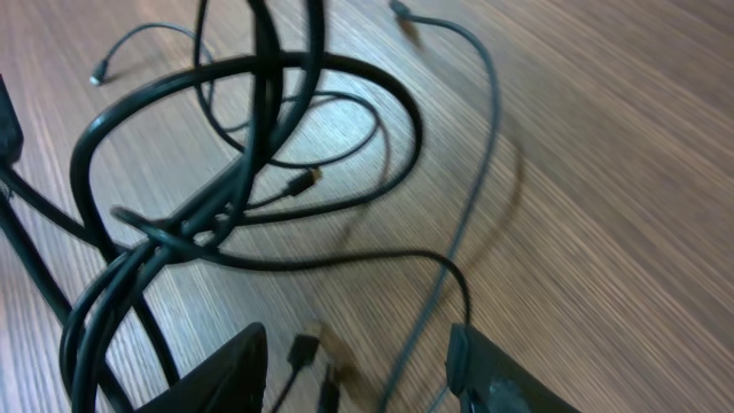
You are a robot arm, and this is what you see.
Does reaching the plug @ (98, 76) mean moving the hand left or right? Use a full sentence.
The side of the gripper that the plug @ (98, 76) is on is the left.
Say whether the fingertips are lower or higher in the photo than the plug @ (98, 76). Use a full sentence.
The fingertips are lower in the photo.
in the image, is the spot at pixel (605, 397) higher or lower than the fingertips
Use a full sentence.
The spot at pixel (605, 397) is lower in the image.
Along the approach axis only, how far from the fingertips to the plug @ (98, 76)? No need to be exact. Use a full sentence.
The along-axis distance from the fingertips to the plug @ (98, 76) works out to 29 centimeters.
